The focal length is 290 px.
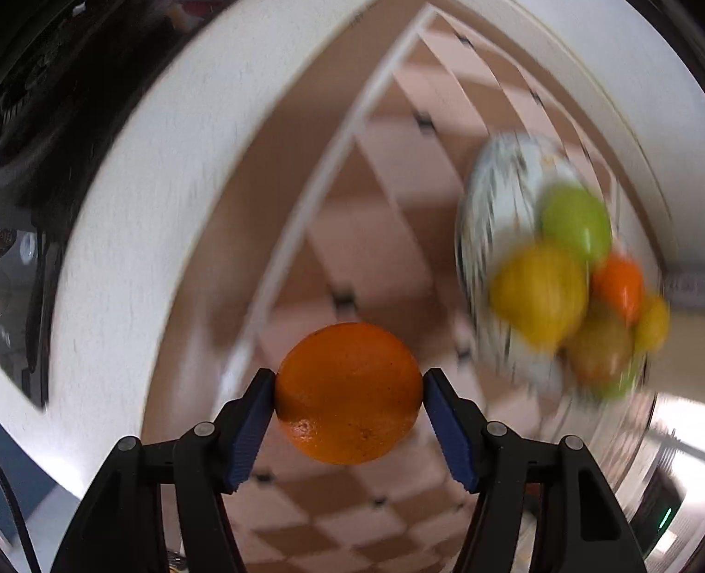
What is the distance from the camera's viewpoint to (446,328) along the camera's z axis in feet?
0.517

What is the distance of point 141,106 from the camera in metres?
0.109

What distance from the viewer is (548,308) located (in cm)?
10.2

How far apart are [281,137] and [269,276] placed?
7.4cm

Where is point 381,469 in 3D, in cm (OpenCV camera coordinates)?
(1.9, 11.7, 15.4)

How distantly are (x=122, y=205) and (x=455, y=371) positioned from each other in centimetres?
21.8

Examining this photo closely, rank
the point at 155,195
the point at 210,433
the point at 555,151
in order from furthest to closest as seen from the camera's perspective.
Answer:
the point at 555,151
the point at 155,195
the point at 210,433

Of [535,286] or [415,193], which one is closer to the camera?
[535,286]

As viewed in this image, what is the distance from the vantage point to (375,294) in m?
0.147

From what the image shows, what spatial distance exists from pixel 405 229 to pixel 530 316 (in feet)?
0.256

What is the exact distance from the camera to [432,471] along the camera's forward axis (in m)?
0.163

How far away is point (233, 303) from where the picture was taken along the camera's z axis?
13.1cm

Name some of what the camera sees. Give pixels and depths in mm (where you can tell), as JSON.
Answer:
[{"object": "black stove", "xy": [32, 123]}, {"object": "plate", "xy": [481, 206], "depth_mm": 147}]

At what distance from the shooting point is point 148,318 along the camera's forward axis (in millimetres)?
120

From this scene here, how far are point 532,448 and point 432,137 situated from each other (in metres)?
0.164

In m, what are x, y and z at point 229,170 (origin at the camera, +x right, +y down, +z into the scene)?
(-0.062, -0.060, 0.126)

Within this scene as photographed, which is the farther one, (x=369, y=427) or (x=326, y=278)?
(x=326, y=278)

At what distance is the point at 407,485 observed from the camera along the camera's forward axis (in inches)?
6.29
